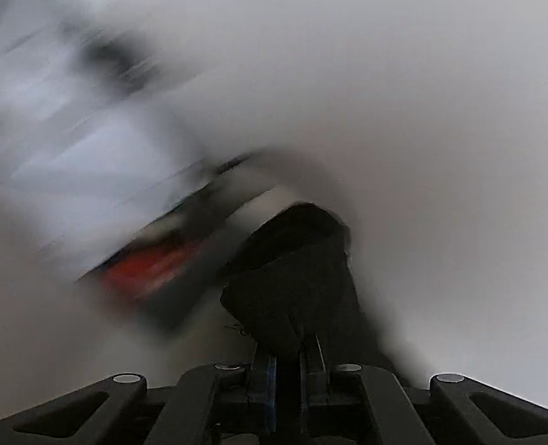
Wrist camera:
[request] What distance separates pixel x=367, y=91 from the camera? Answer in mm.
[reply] The estimated depth of pixel x=367, y=91 from the camera is 342 mm.
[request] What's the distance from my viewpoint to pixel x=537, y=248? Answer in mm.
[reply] The camera's distance to pixel x=537, y=248 comes out to 353 mm.
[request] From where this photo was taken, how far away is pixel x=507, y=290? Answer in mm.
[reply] The camera is separated from pixel x=507, y=290 by 382 mm.
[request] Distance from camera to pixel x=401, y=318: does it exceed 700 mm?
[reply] No.
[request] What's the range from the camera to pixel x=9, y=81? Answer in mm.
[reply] In this image, the depth of pixel x=9, y=81 is roughly 262 mm.
